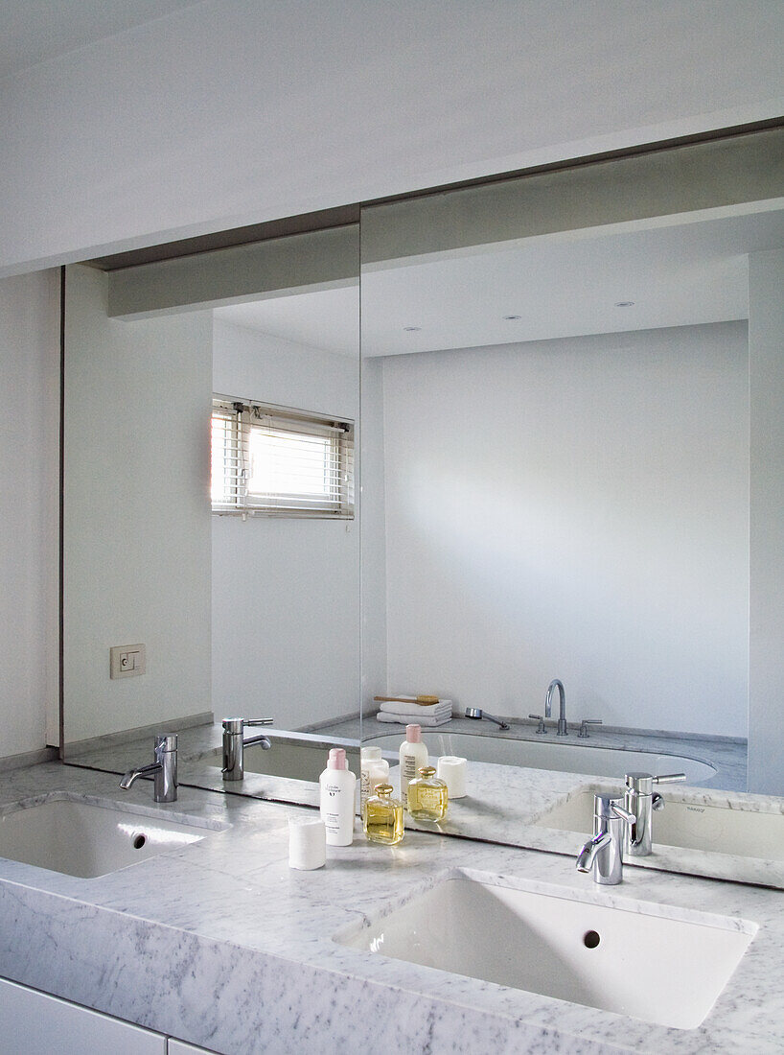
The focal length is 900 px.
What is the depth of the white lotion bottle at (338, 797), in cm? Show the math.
Endpoints: (337, 748), (337, 846)
Real size ~ 18.1 cm
Apparent size = 846 - 748 = 98 px
Depth = focal length * real size / apparent size = 900 * 18.1 / 98 = 166.2 cm
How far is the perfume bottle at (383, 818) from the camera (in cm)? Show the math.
Endpoints: (382, 784), (384, 844)
Real size ~ 11.1 cm
Apparent size = sqrt((384 - 382)**2 + (844 - 784)**2) = 60 px
Depth = focal length * real size / apparent size = 900 * 11.1 / 60 = 166.5 cm
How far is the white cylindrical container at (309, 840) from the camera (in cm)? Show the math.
Endpoints: (307, 817), (307, 870)
Real size ~ 9.0 cm
Apparent size = 870 - 817 = 53 px
Depth = focal length * real size / apparent size = 900 * 9.0 / 53 = 152.8 cm
